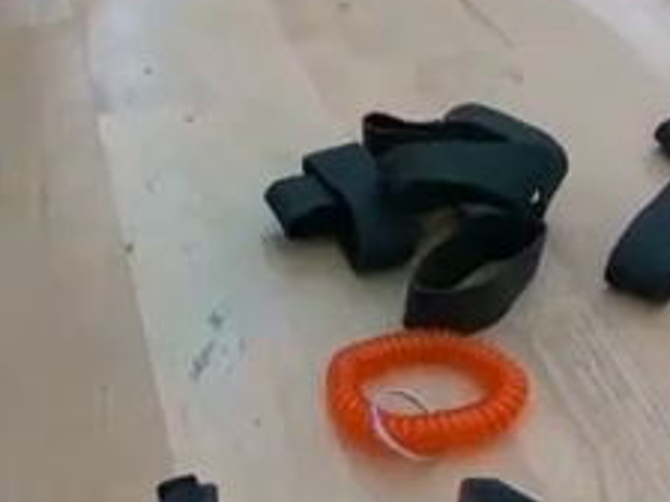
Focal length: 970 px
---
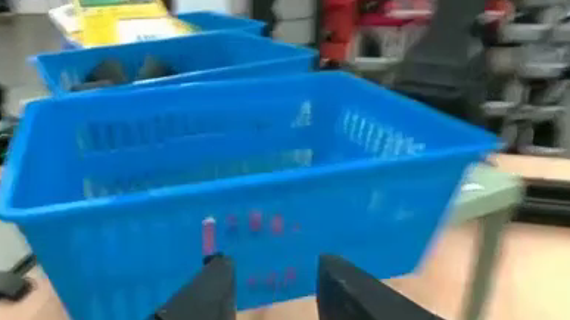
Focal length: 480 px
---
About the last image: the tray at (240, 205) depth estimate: 13.7 centimetres
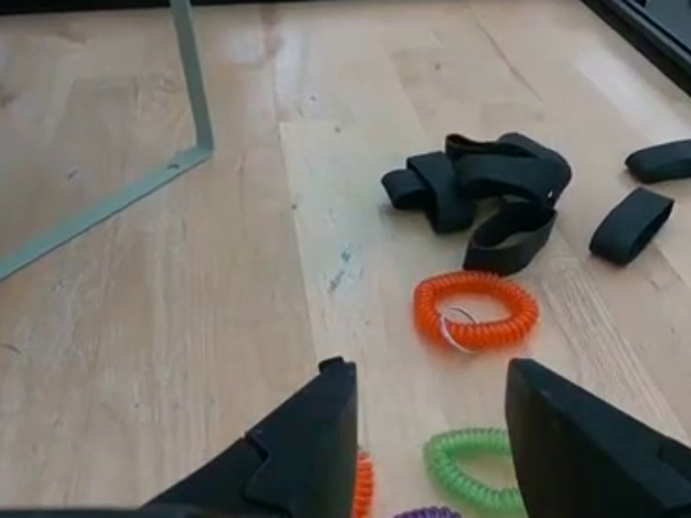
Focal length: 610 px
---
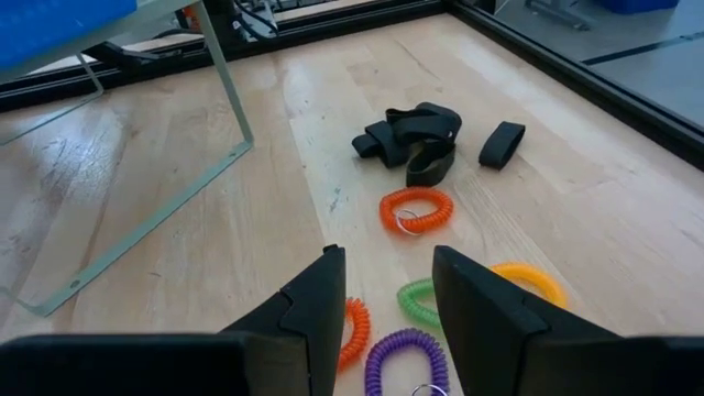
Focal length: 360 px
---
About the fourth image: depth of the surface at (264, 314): 6.4 centimetres
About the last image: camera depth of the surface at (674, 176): 27.7 centimetres
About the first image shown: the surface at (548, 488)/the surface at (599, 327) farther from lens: The surface at (599, 327)
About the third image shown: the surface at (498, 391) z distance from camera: 24.9 centimetres
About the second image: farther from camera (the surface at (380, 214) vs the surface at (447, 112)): The surface at (447, 112)
